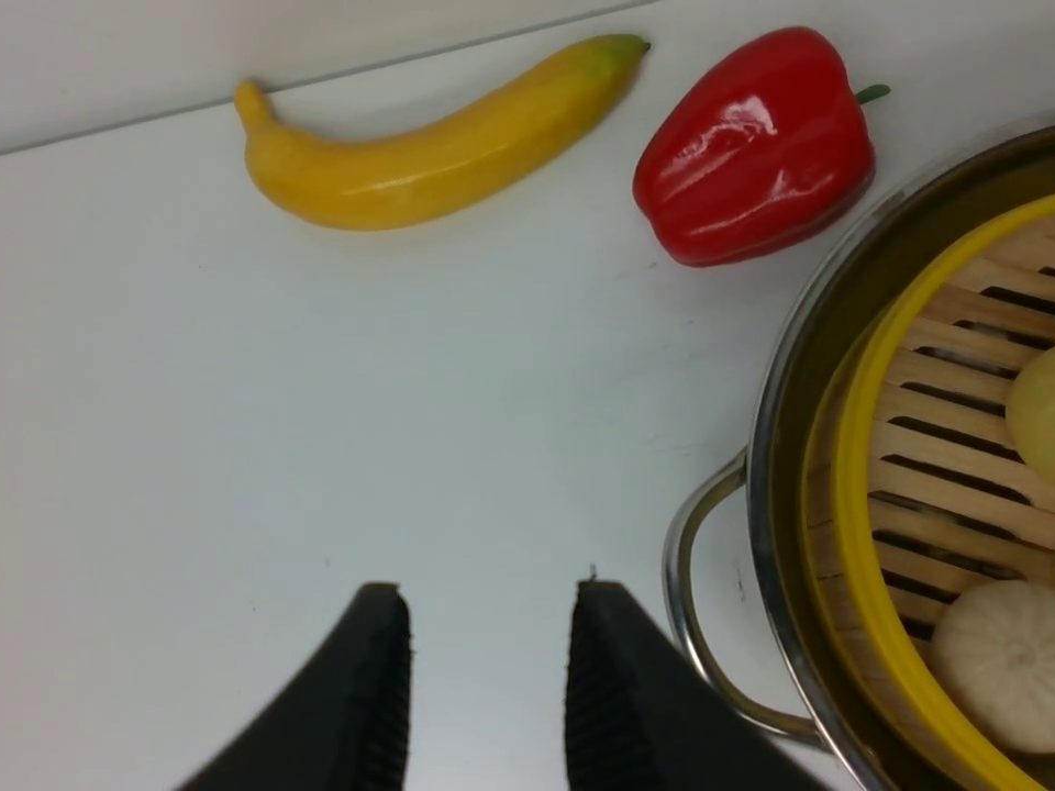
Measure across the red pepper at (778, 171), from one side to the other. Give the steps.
Physical span ≈ 7.4 cm
Edge pixels: (694, 87), (830, 223)
Apparent span = sqrt((830 - 694)^2 + (223 - 87)^2) = 192 px
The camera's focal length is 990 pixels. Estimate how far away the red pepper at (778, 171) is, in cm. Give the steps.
Distance from the camera = focal length * physical span / apparent span = 990 * 7.4 / 192 = 38.2 cm
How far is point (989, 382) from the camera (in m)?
0.358
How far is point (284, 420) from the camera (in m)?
0.437
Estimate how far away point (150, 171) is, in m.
0.476
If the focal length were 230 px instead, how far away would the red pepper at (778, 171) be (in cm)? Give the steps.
Distance from the camera = focal length * physical span / apparent span = 230 * 7.4 / 192 = 8.9 cm
